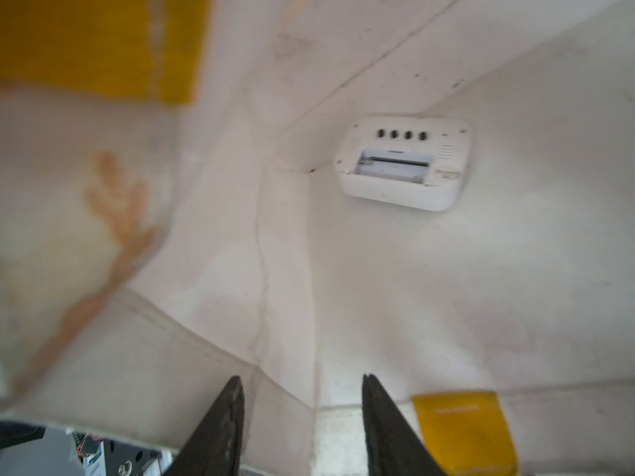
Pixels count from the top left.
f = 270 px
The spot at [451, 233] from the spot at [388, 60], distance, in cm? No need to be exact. approx. 13 cm
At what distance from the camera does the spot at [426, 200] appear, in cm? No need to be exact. approx. 19 cm
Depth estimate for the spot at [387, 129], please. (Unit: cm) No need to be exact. approx. 21 cm
